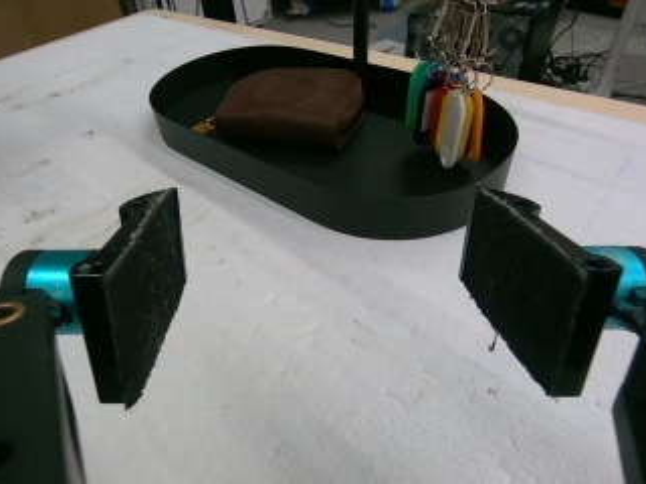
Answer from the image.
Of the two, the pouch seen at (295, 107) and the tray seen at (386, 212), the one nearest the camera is the tray.
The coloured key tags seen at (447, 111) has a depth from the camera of 26.6 cm.
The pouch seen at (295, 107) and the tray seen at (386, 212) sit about 12.6 cm from each other.
